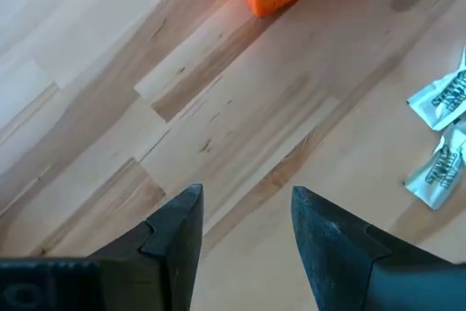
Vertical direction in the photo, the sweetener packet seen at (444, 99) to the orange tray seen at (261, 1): up.
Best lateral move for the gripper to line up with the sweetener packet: right.
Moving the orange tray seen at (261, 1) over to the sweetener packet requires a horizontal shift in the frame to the right.
